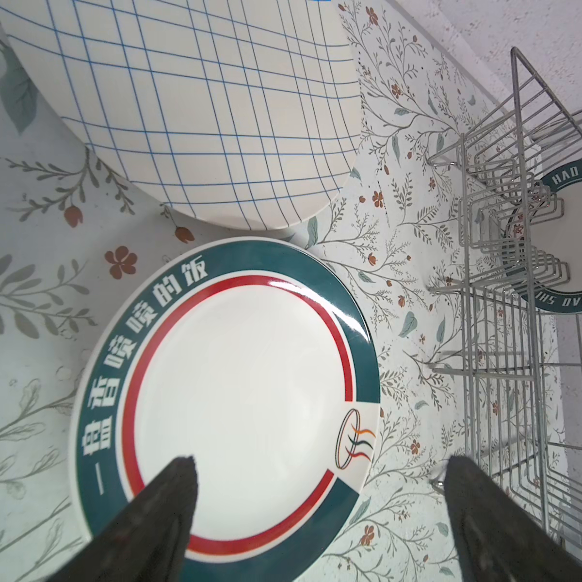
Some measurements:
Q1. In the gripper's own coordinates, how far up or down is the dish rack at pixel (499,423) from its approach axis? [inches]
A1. Move the gripper 9.8 in down.

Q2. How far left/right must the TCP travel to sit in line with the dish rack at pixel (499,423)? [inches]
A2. 8.8 in to the right, more or less.

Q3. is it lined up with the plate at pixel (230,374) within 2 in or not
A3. No.

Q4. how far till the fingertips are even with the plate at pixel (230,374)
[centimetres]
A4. 10.3 cm.

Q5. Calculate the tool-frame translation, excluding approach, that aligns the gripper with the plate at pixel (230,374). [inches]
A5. It's 2.4 in to the left and 2.1 in down.

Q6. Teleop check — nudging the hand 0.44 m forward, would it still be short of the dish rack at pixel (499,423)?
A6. No.

